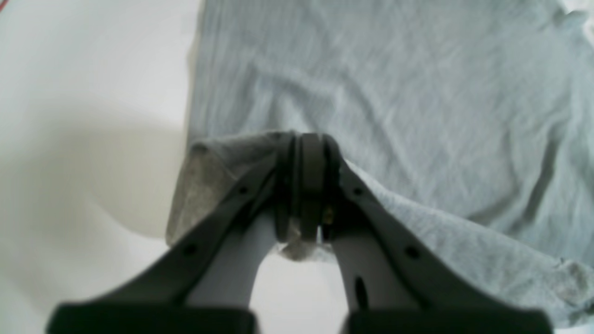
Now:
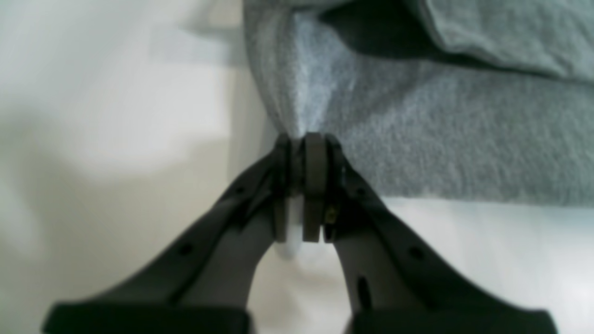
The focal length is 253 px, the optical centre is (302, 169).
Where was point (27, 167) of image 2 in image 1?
out of view
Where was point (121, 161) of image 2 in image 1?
[18, 273]
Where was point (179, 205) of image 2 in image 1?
hidden
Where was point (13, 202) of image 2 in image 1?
out of view
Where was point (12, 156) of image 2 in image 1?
out of view
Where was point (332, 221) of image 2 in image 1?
on the gripper
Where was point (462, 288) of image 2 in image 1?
on the gripper
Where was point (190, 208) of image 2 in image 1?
hidden
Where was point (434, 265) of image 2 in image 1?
on the gripper
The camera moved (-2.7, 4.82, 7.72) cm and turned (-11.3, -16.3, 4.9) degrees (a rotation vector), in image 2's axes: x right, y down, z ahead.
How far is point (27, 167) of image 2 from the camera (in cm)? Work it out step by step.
Same point in image 1: out of view, so can't triangulate
Depth: about 14.6 cm
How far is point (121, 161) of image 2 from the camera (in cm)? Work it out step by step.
Same point in image 1: (18, 273)
Lens distortion: too large to triangulate
Depth: about 13.8 cm
